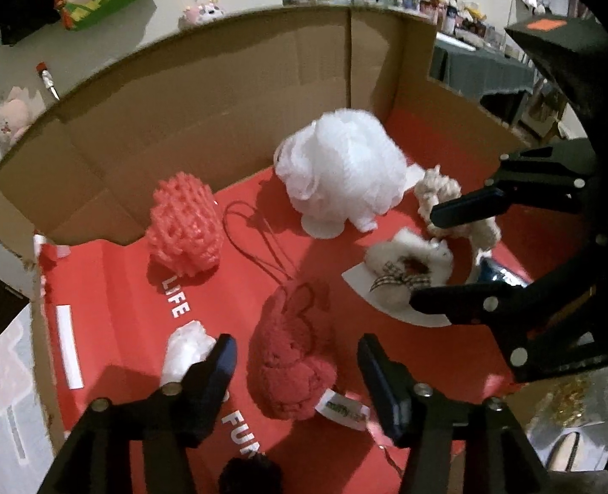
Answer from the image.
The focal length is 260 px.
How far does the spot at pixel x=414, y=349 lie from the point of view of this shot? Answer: 138 mm
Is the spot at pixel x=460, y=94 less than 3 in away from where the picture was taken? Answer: no
